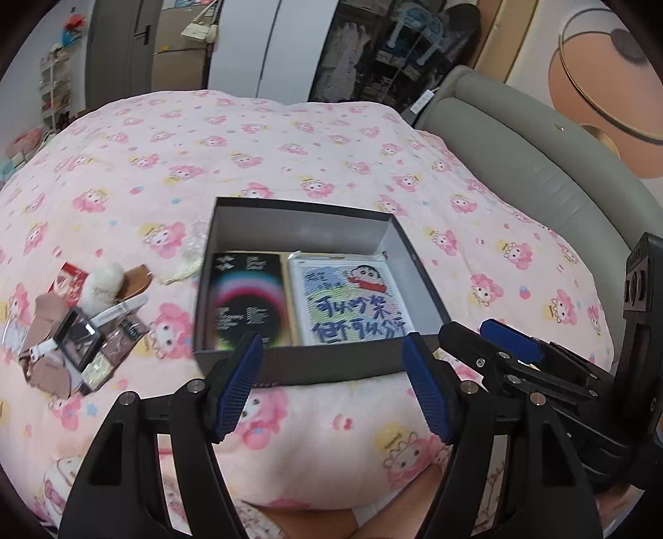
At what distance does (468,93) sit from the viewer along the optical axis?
37.43 inches

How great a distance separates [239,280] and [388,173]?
586 millimetres

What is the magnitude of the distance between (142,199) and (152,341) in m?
0.316

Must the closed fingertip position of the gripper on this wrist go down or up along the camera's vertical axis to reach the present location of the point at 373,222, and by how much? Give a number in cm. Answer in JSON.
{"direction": "up", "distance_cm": 11.8}

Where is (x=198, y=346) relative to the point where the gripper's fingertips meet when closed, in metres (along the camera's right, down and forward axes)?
(-0.123, 0.037, 0.078)

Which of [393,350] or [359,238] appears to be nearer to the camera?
[393,350]

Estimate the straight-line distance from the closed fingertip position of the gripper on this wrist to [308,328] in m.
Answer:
0.191

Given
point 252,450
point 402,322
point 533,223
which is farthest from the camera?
point 533,223

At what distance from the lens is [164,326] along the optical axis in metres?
0.282

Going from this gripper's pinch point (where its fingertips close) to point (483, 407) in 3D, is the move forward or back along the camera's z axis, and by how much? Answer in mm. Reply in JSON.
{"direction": "back", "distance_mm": 70}

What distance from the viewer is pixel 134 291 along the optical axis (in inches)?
11.50

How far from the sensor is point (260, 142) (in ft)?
2.209

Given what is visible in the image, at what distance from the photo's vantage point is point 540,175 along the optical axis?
64.6 cm

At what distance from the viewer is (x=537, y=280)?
0.429 m

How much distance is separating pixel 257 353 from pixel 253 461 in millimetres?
198

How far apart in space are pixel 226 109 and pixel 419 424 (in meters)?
1.094

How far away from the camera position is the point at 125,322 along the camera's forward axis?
0.852 feet

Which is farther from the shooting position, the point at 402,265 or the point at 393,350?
the point at 402,265

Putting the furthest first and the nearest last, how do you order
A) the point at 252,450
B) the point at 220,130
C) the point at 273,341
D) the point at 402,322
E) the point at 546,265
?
the point at 220,130
the point at 546,265
the point at 402,322
the point at 273,341
the point at 252,450

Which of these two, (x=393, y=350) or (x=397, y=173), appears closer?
(x=393, y=350)

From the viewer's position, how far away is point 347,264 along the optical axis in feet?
1.341

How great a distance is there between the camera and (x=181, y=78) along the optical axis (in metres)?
1.247

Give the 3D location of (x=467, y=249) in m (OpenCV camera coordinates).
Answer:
(0.323, -0.049, 0.541)

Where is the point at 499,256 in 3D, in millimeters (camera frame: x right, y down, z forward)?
(393, -32, 501)

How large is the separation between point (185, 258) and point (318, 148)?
1.870 ft

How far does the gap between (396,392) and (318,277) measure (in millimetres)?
197

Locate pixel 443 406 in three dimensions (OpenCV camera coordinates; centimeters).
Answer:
(3.6, 4.3, 6.7)
